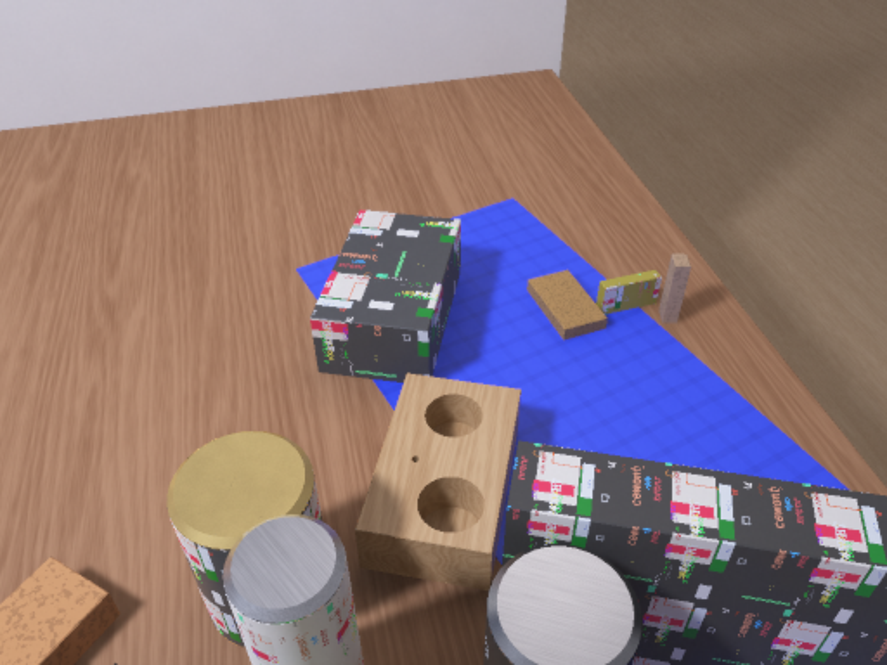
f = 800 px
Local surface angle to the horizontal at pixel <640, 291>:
89 degrees
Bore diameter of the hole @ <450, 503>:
40 millimetres
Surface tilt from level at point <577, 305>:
0 degrees
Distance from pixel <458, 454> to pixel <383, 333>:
117 millimetres
